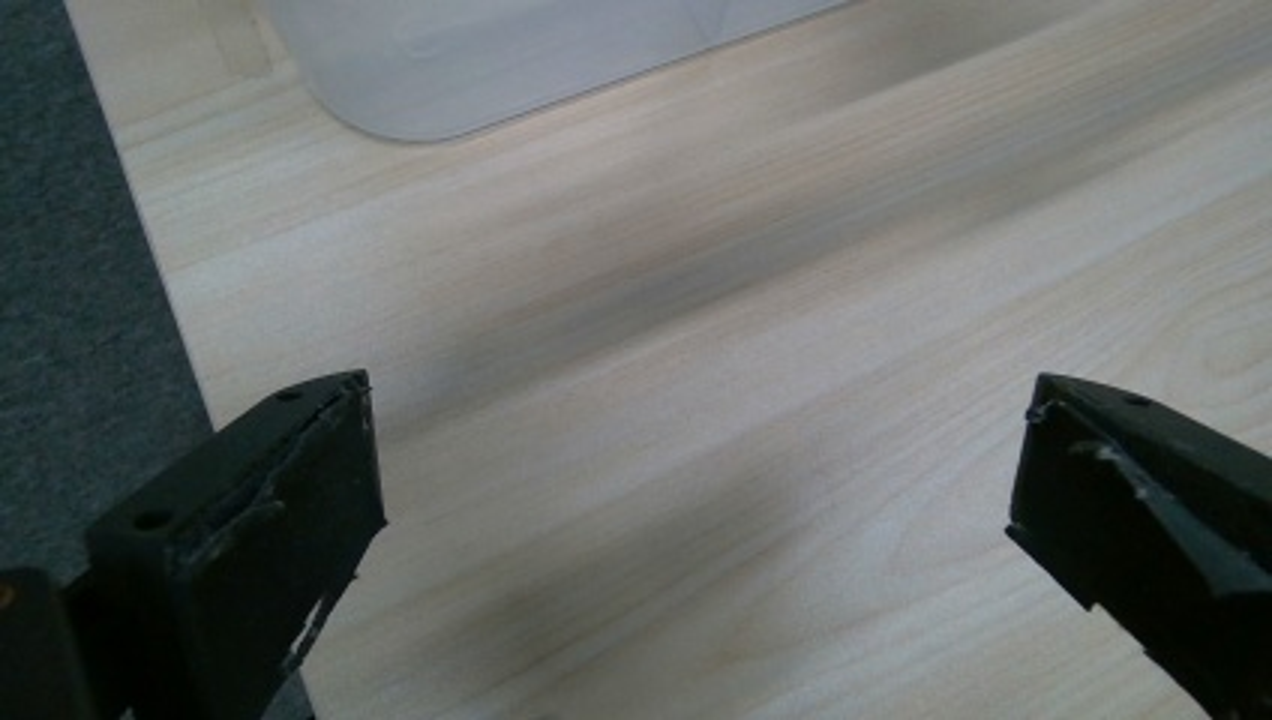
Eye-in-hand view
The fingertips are 2.7 centimetres off the work surface.
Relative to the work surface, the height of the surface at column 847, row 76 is 0.0 centimetres.
